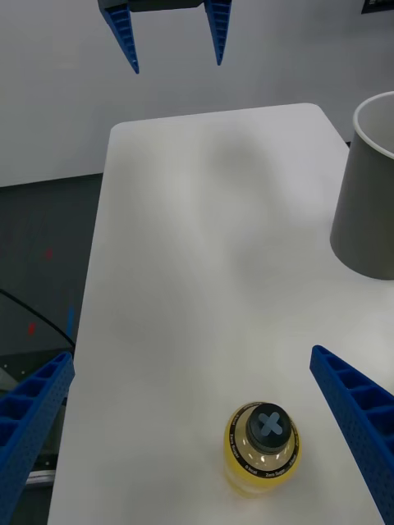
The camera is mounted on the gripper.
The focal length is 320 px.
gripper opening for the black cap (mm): 29
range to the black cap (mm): 223
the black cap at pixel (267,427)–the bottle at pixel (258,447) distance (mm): 16
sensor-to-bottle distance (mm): 224
